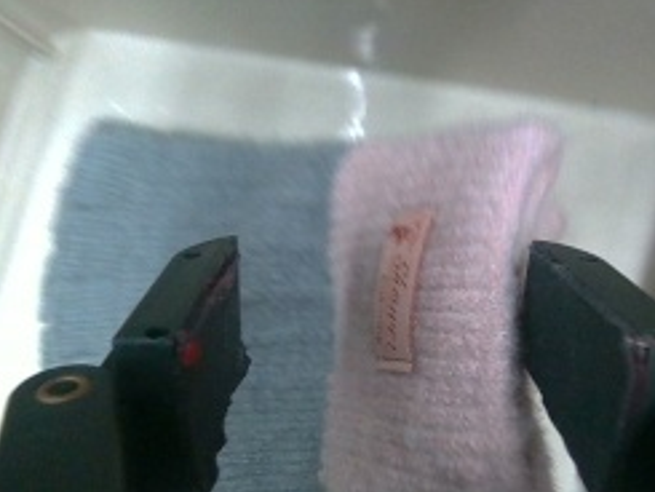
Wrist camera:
Now find how far pixel <621, 362> is from pixel <354, 159>.
[A] 0.8 inches [B] 1.6 inches [C] 3.1 inches [D] 5.9 inches
[C]
Depth estimate for pixel <429, 378>, please.
[A] 1.2 inches [B] 4.1 inches [C] 2.2 inches [D] 0.6 inches
[B]
Looking from the camera, how much further away is pixel <46, 306> than pixel <233, 338>?
[A] 1.7 inches [B] 6.9 inches [C] 3.4 inches [D] 0.8 inches
[C]
Is distance camera to pixel <621, 362> smaller than 1 inch?
[A] Yes [B] No
[B]
